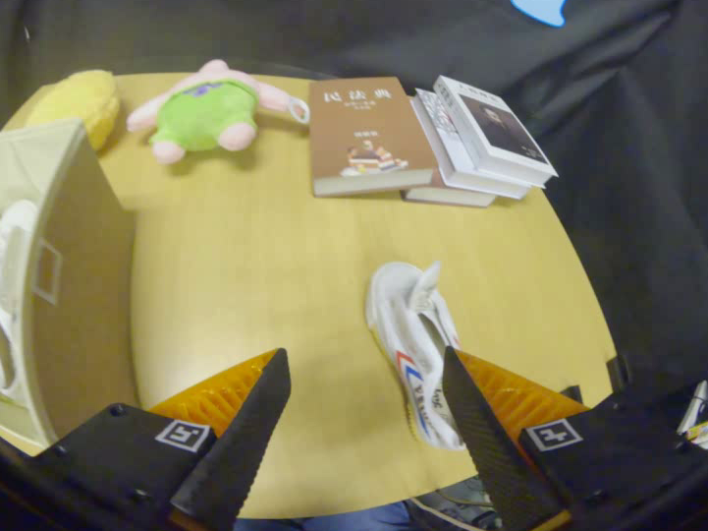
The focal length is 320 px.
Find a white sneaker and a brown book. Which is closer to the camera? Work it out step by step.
White sneaker: pixel (406, 308), depth ≈ 29.6 cm
Brown book: pixel (366, 139), depth ≈ 44.8 cm
Depths: 29.6 < 44.8
Answer: white sneaker
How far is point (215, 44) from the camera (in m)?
0.560
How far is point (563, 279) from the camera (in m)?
0.508
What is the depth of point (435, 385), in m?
0.264
